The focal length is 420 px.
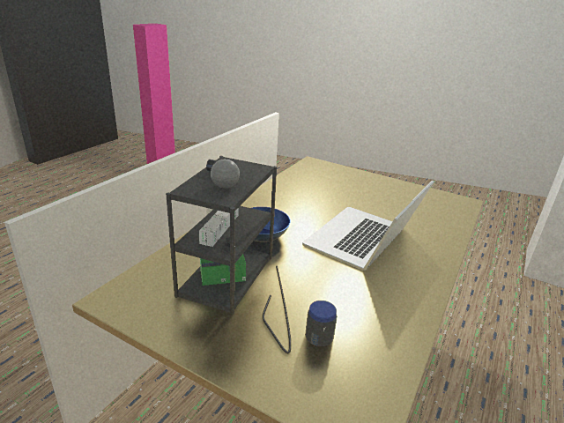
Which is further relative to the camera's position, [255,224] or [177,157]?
[177,157]

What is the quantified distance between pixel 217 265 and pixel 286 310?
0.765 ft

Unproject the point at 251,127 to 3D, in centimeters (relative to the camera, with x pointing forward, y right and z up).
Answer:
(202.8, -14.6, 40.4)

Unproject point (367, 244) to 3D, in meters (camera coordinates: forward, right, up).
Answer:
(1.467, 0.295, -0.115)

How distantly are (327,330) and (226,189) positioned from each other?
430mm

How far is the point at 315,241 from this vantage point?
4.806ft

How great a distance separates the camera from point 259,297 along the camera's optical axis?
3.966 ft

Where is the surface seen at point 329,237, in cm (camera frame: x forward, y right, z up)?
(149.5, 16.7, -9.2)

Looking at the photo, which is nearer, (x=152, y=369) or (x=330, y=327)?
(x=330, y=327)

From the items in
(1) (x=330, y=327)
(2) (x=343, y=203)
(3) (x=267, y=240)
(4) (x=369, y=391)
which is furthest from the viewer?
(2) (x=343, y=203)

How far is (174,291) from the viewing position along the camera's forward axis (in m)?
1.179

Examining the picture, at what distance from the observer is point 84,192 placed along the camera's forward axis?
130.4 centimetres

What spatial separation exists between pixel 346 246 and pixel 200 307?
0.550m

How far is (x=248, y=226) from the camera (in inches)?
48.19

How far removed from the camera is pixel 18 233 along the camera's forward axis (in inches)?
45.34

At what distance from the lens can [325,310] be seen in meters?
1.035

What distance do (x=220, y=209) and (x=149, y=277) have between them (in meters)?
0.411

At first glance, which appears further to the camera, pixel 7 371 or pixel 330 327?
pixel 7 371

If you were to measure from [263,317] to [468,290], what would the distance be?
1764mm

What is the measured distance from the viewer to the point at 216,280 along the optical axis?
3.997ft

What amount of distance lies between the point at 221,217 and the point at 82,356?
790mm

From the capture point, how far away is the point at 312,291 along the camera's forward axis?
4.090 ft

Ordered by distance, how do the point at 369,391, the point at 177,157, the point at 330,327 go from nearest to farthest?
the point at 369,391 < the point at 330,327 < the point at 177,157
